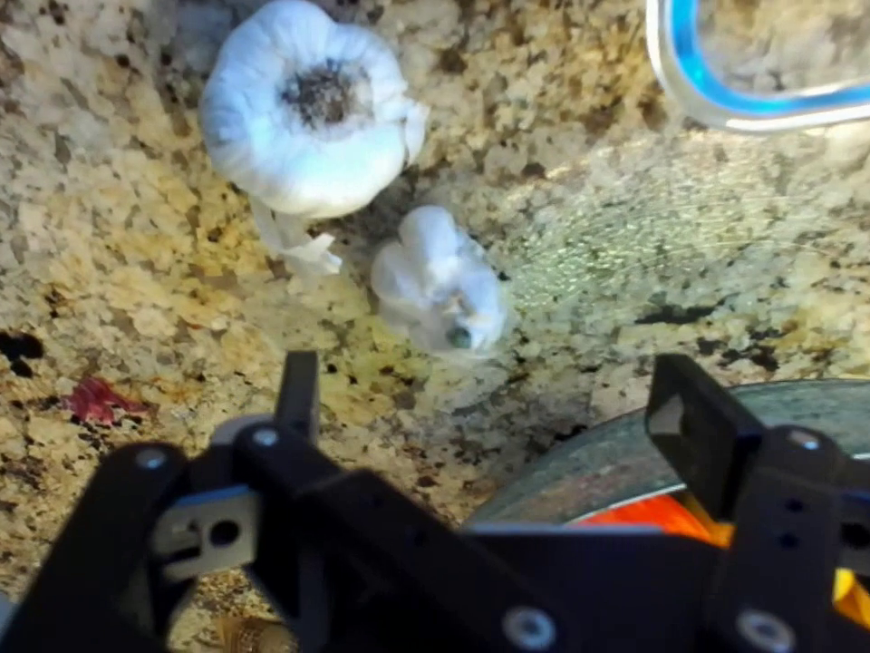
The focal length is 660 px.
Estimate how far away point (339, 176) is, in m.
0.187
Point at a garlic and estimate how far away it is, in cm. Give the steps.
Position in the image: (314, 123)
Edges: (214, 68), (386, 185)
Span in pixels = √((386 − 214)² + (185 − 68)²) = 208 px
True span ≈ 5.8 cm
Depth = focal length × true span / span in pixels = 660 × 5.8 / 208 = 18.4 cm
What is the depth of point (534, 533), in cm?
9.6
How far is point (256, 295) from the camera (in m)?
0.270
